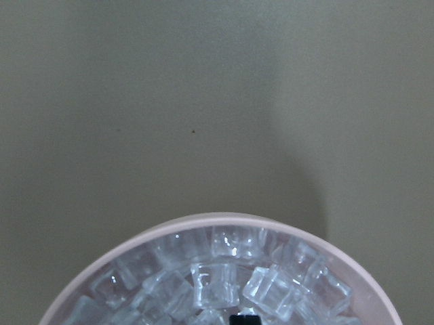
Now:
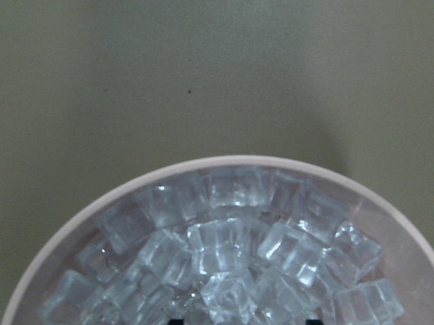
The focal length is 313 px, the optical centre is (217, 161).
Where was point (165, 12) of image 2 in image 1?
[173, 62]
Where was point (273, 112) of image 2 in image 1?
[267, 150]
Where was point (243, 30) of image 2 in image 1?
[242, 79]
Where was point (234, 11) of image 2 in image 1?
[234, 62]
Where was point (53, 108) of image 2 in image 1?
[71, 145]
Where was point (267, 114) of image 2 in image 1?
[262, 152]
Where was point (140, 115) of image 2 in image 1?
[148, 152]
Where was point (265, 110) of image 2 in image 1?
[260, 148]
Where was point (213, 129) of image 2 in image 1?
[214, 165]
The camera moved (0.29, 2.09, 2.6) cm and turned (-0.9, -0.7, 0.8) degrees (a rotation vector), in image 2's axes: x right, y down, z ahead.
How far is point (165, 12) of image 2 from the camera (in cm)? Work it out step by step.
In image 1: (173, 62)
Lens distortion: small
With the camera's turn undone = (173, 62) rotated by (0.9, 0.7, -0.8) degrees = (175, 57)
Parallax in y = 57 − 12 = 45 px
Pixels from centre = 57 − 161 = -104 px
Depth = (focal length × move down − pixels from centre × move ahead) / parallax = (313 × 2.09 − (-104) × 2.6) / 45 = (654.17 − (-270.4)) / 45 = 924.57 / 45 = 20.5 cm
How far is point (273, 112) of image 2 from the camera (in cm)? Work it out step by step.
In image 1: (267, 150)
Lens distortion: small
With the camera's turn undone = (267, 150) rotated by (0.9, 0.7, -0.8) degrees = (271, 144)
Parallax in y = 144 − 112 = 32 px
Pixels from centre = 144 − 161 = -17 px
Depth = (focal length × move down − pixels from centre × move ahead) / parallax = (313 × 2.09 − (-17) × 2.6) / 32 = (654.17 − (-44.2)) / 32 = 698.37 / 32 = 21.8 cm
